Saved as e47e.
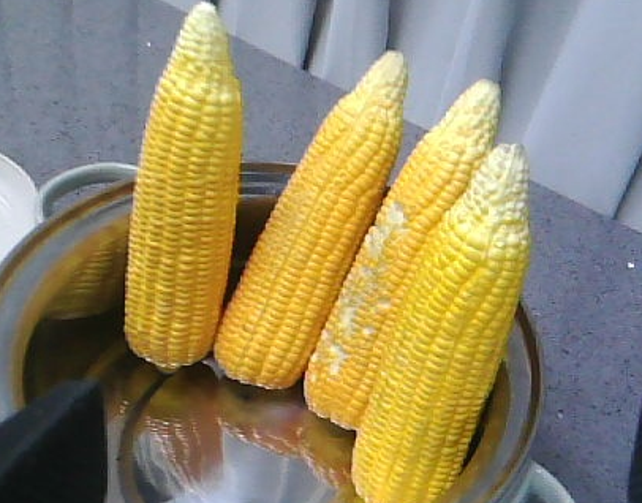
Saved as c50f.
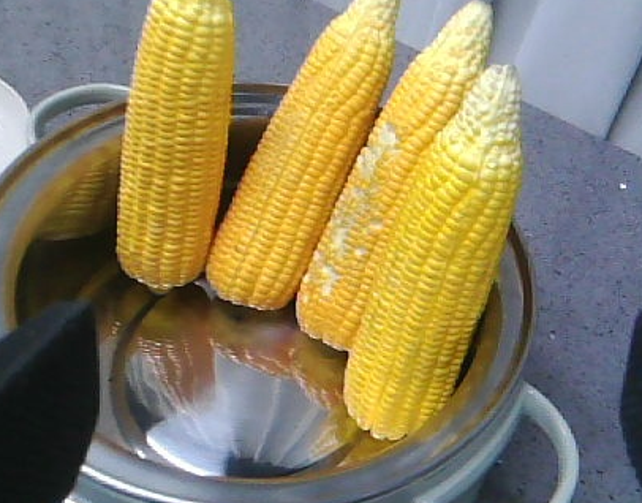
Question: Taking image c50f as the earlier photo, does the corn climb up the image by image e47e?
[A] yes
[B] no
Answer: B

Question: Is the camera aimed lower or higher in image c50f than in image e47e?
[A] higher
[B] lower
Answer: B

